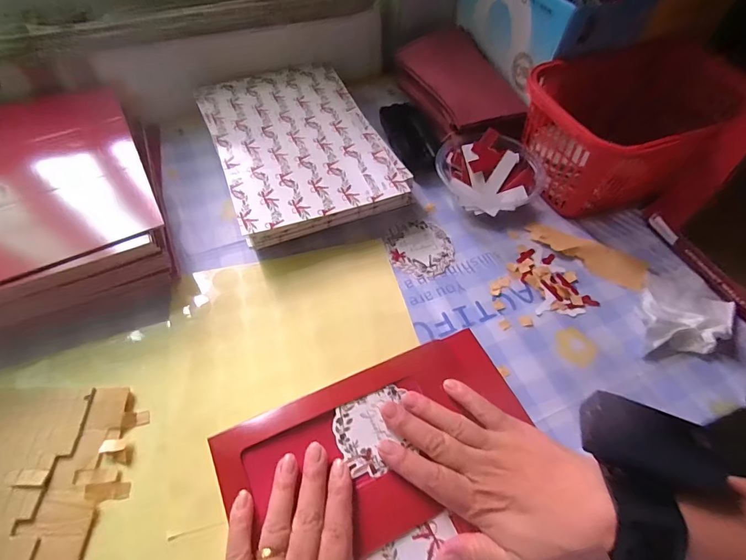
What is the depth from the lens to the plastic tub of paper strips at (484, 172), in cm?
45.5
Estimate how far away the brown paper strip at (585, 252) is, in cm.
42.2
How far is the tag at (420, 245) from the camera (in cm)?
42.4
